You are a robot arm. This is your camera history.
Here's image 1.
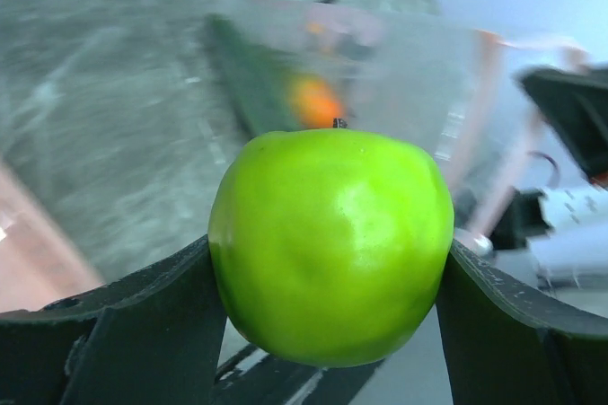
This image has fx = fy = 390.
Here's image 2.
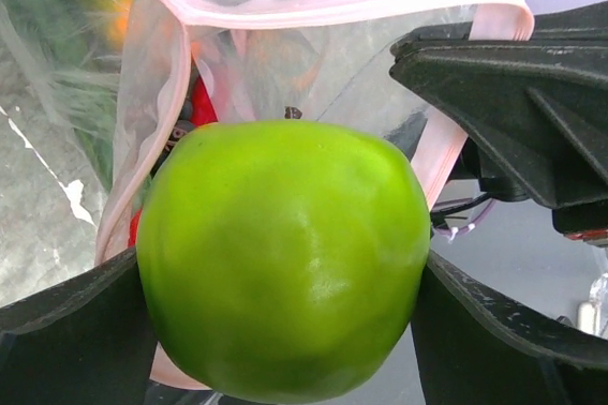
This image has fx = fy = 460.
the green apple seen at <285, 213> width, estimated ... 6.8 centimetres
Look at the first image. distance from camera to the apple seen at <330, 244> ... 9.6 centimetres
